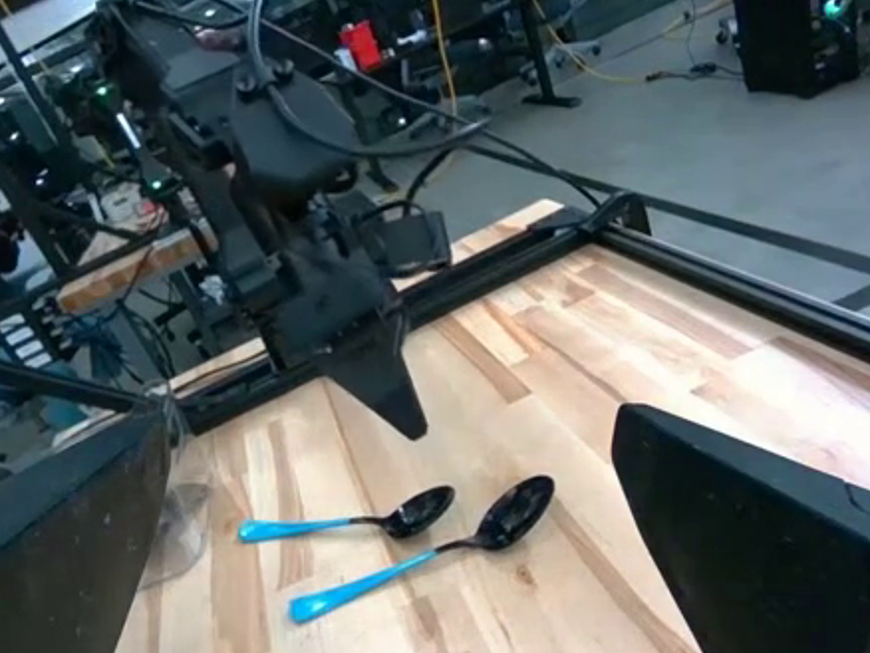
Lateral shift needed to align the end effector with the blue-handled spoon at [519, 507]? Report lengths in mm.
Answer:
Best guess: 107 mm right.
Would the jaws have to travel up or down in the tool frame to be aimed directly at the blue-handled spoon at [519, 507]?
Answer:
The gripper should go down.
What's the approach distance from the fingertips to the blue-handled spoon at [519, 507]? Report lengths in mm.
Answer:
That'd be 271 mm.
